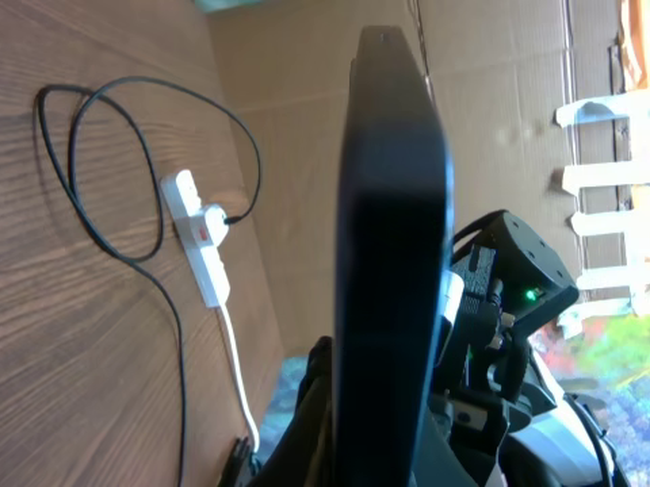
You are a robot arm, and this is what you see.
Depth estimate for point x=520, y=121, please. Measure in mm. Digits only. 949
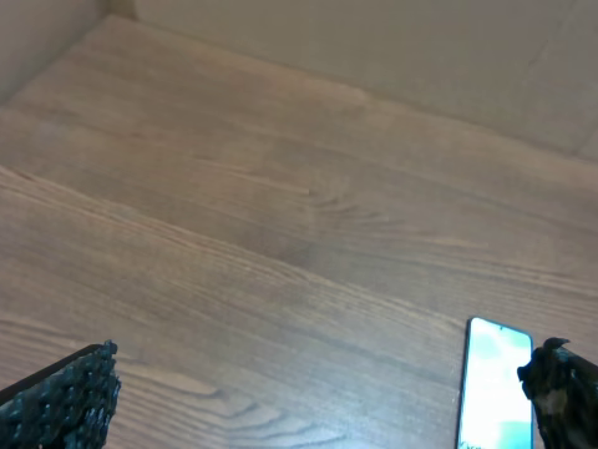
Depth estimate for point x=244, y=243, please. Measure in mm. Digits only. 510
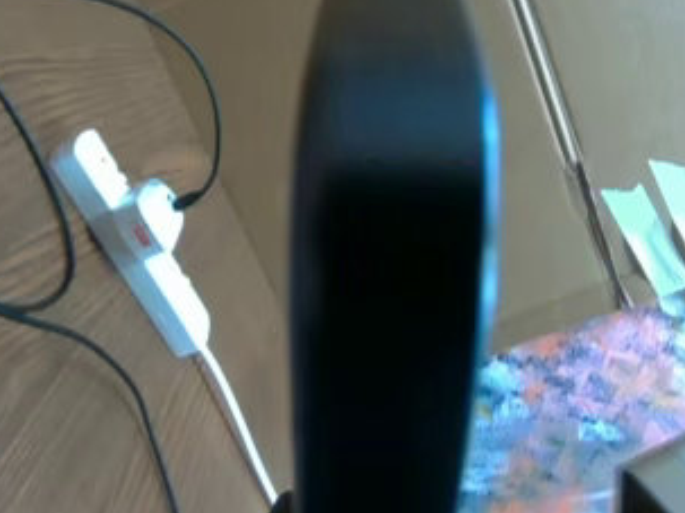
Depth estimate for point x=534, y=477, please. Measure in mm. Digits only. 1124
